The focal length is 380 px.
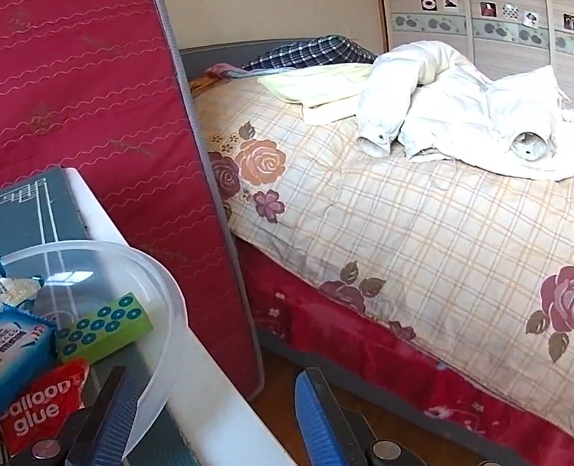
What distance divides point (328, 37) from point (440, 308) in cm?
81.8

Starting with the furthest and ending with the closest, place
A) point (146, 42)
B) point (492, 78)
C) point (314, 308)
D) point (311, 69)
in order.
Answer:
point (492, 78)
point (311, 69)
point (314, 308)
point (146, 42)

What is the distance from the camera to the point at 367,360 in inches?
32.82

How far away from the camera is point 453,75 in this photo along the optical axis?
92.8 cm

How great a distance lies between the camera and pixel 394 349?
0.778 meters

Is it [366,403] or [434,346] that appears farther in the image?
[366,403]

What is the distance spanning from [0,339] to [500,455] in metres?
0.937

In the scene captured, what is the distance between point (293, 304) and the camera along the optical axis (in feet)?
3.054

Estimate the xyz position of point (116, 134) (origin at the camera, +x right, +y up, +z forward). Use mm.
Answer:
(-330, 205, 696)

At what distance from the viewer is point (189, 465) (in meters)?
0.149

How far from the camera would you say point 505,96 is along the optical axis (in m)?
0.777

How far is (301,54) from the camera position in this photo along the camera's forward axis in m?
1.118

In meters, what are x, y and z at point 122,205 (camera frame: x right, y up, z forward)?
(-0.324, 0.060, 0.717)

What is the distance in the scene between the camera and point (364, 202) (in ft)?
2.771

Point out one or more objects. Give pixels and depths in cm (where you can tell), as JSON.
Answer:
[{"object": "floral cover", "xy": [462, 239], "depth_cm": 72.3}, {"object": "bowl", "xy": [163, 327]}]

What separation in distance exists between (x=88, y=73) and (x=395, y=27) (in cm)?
316.6

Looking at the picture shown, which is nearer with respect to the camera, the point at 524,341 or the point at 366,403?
the point at 524,341

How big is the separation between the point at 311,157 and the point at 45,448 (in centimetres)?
89.6
